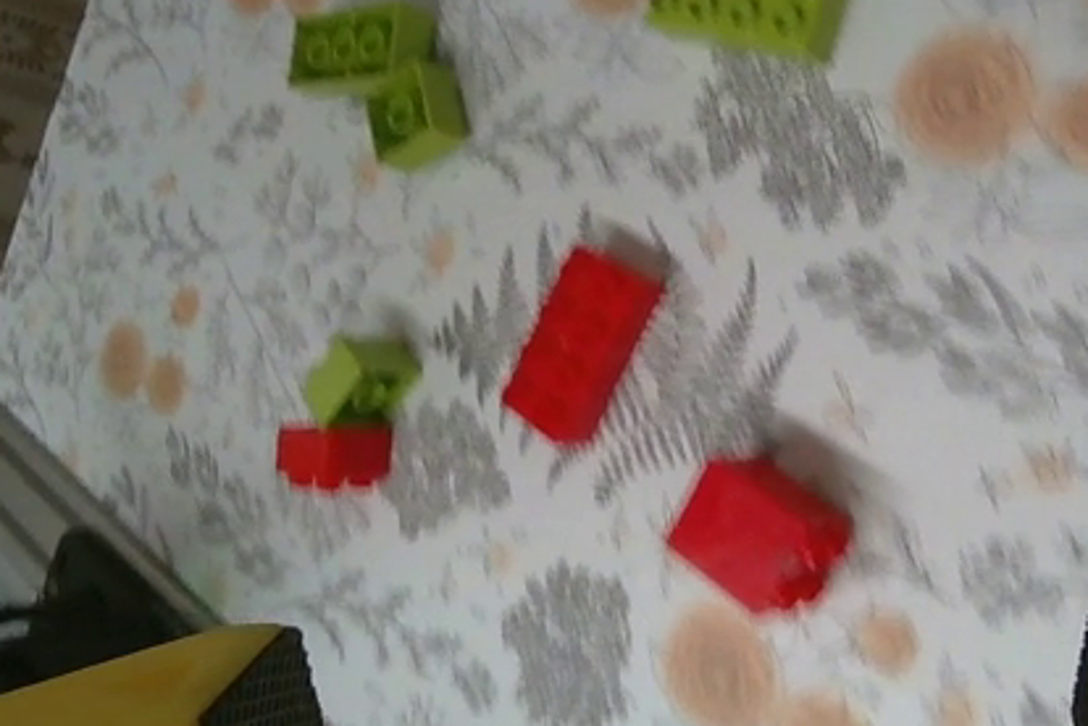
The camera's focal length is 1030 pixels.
Question: Ranking the objects by how close they appear to the image's bottom edge, closest first, does the red cube at column 760, row 532 rank above the red brick at column 582, row 343?
Answer: Yes.

Question: If someone meant to list the red brick at column 582, row 343 and the red cube at column 760, row 532 from left to right but mistakenly went right to left, which would they name first, the red cube at column 760, row 532 or the red brick at column 582, row 343?
Answer: The red cube.

Question: Hooking the red cube at column 760, row 532 and towing it leftward across the picture would take it which way, toward the centre or away from the centre?
Answer: Toward the centre.

